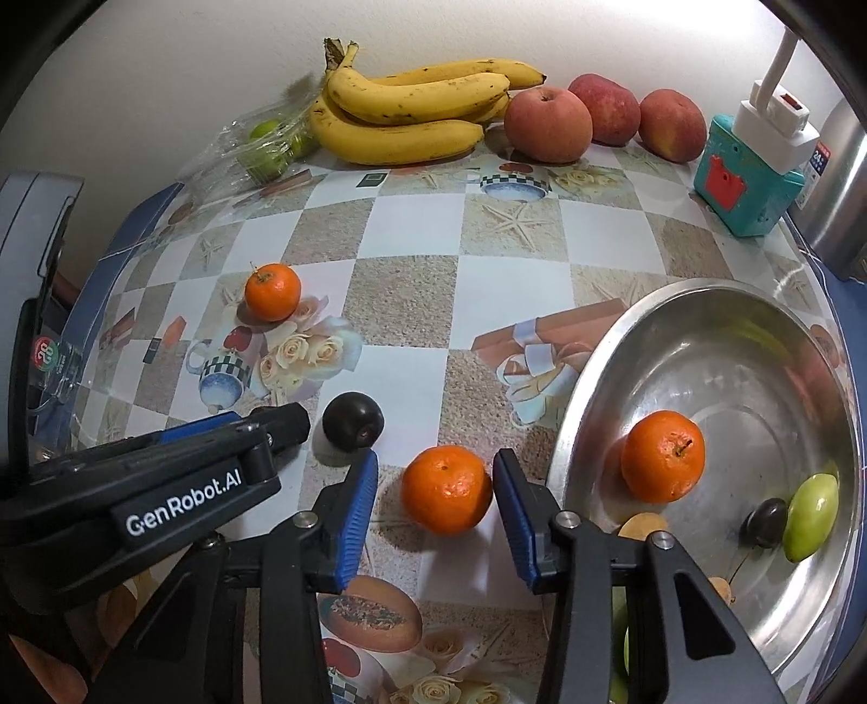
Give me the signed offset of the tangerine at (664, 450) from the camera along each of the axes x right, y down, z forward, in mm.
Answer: 91, 31, 104
